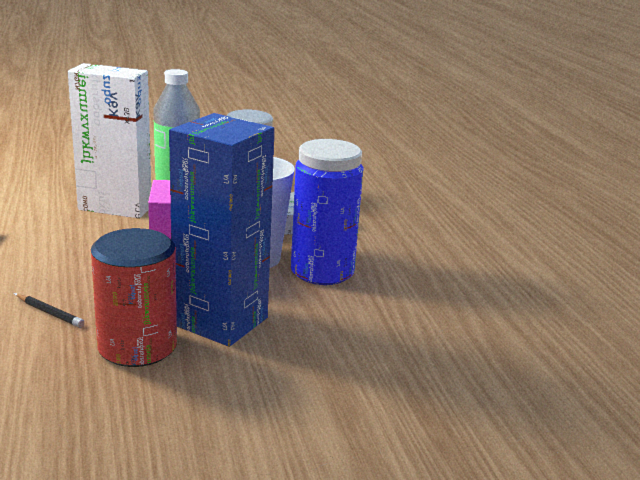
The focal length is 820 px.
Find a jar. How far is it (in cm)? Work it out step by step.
Pixel: (326, 211)
Endpoints: (323, 284), (330, 139)
Size in the image = √((330 - 323)² + (284 - 139)²) = 145 px
Real size ≈ 16.1 cm
Depth = focal length × real size / size in the image = 820 × 16.1 / 145 = 91.0 cm
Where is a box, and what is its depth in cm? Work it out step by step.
Pixel: (221, 224)
Endpoints: (214, 340), (222, 115)
Size in the image = √((222 - 214)² + (340 - 115)²) = 225 px
Real size ≈ 21.7 cm
Depth = focal length × real size / size in the image = 820 × 21.7 / 225 = 79.1 cm
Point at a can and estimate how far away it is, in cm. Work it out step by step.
Pixel: (134, 296)
Endpoints: (132, 228), (135, 366)
Size in the image = √((135 - 132)² + (366 - 228)²) = 138 px
Real size ≈ 12.6 cm
Depth = focal length × real size / size in the image = 820 × 12.6 / 138 = 74.9 cm
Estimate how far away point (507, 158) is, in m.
1.346
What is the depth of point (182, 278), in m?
0.787
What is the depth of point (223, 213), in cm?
73.2
